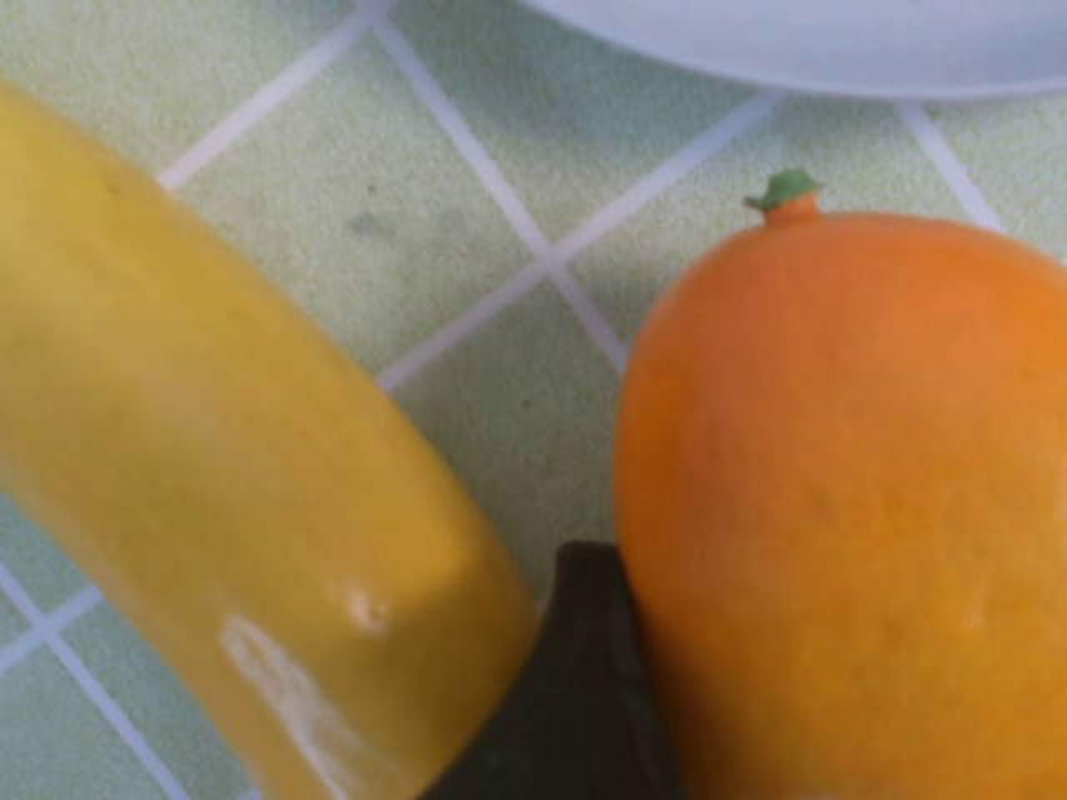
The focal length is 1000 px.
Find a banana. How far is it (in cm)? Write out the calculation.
Position in the image: (219, 519)
Opposite edges: (72, 554), (324, 337)
Size in the image = sqrt((324 - 72)**2 + (554 - 337)**2) = 333 px
True size ~ 3.7 cm
Depth = focal length * true size / size in the image = 1000 * 3.7 / 333 = 11.1 cm
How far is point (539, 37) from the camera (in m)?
0.133
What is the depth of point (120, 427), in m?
0.105
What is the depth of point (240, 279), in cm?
11.2
